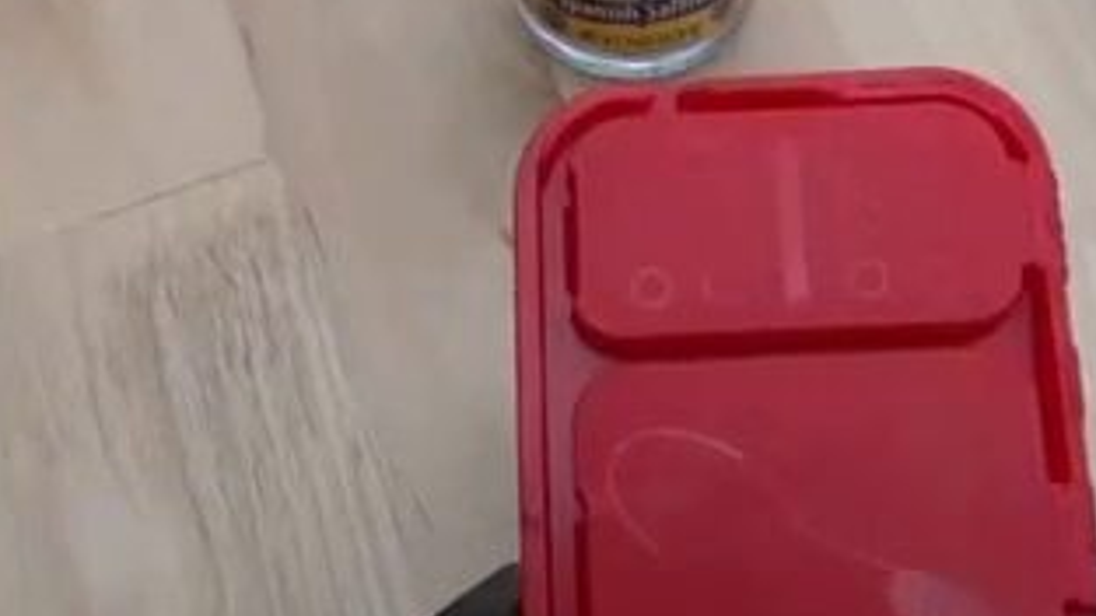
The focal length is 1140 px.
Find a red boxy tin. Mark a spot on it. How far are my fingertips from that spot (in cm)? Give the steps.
Where the fingertips would meet: pixel (800, 615), depth ≈ 10.9 cm
Red boxy tin: pixel (814, 533), depth ≈ 8.9 cm
Ahead = object depth - fingertip depth = 8.9 - 10.9 = -2.0 cm
Right of the fingertips ≈ -0.1 cm
Down from the fingertips ≈ -1.0 cm
Total distance = √(ahead² + right² + down²) = √((-2.0)² + (-0.1)² + (-1.0)²) = 2.2 cm
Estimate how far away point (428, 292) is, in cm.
17.9
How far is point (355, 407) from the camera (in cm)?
17.4
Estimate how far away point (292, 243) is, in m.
0.181
